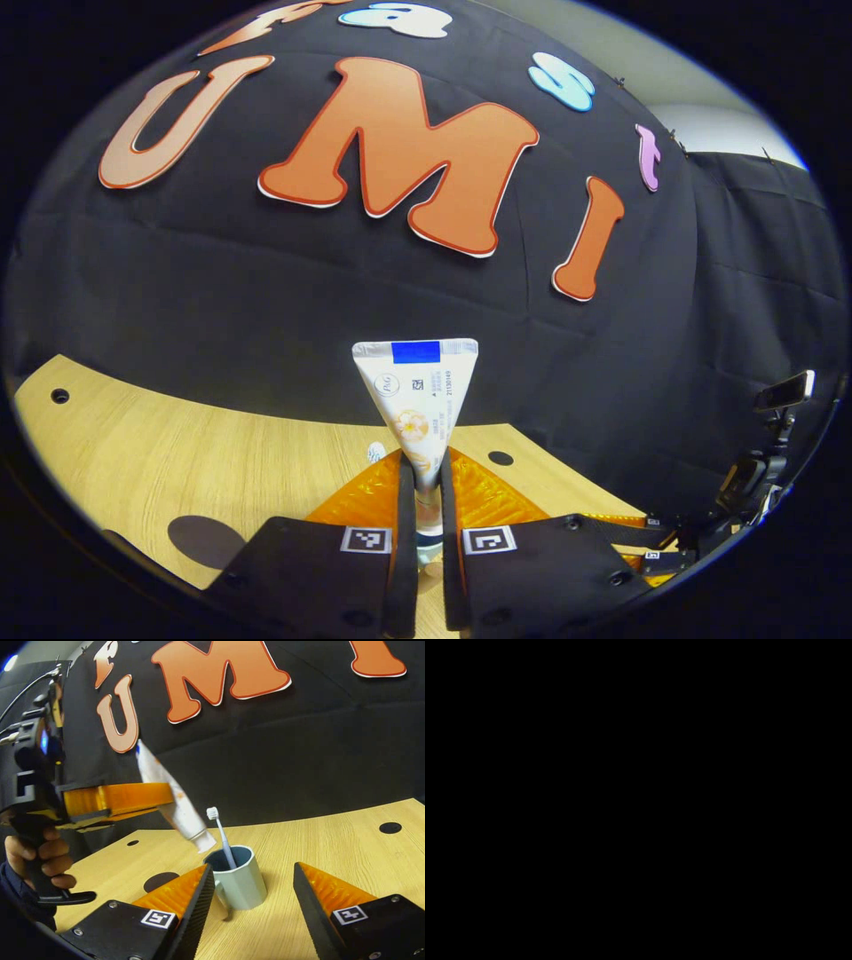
**For the spot at pixel x=407, y=741 and the wooden desk @ x=373, y=875, how much farther from the camera is the first?
[a] 4.1 inches
[b] 6.9 inches
[c] 1.4 inches
[d] 2.4 inches**
[d]

**For this image, determine the depth of the spot at pixel x=152, y=685.
[a] 19.9 inches
[b] 10.5 inches
[c] 37.5 inches
[d] 70.9 inches**
[a]

**What depth would a depth sensor at the camera report for the dark round coaster @ x=161, y=880?
[a] 15.7 inches
[b] 9.0 inches**
[a]

**Work out how far the spot at pixel x=246, y=695 is from the camera's viewpoint.
[a] 34.0 inches
[b] 15.8 inches**
[b]

**What is the distance between the camera and the pale blue-green cup @ x=240, y=881?
[a] 4.3 inches
[b] 9.1 inches
[c] 2.9 inches
[d] 6.2 inches**
[b]

**Quick one: depth of the spot at pixel x=157, y=899?
[a] 2.3 inches
[b] 3.9 inches**
[b]

